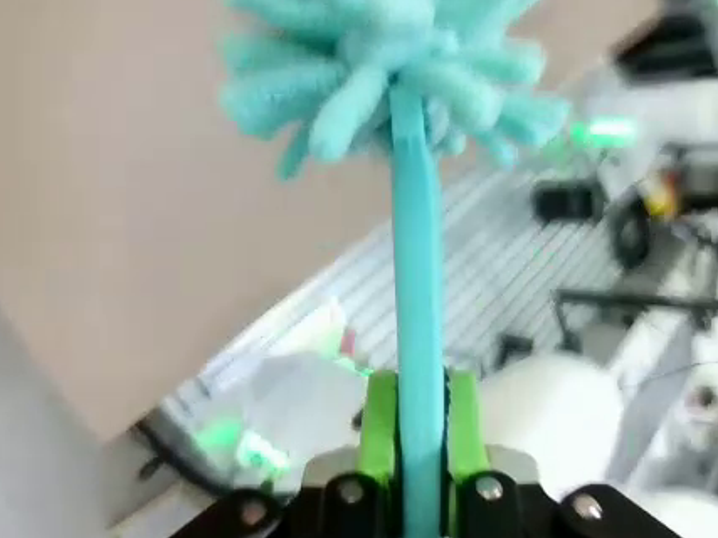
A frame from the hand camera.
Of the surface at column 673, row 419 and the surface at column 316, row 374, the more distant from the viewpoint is the surface at column 673, row 419.
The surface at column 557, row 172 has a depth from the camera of 41.1 in.
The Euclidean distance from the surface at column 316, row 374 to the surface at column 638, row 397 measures 28.1 in.
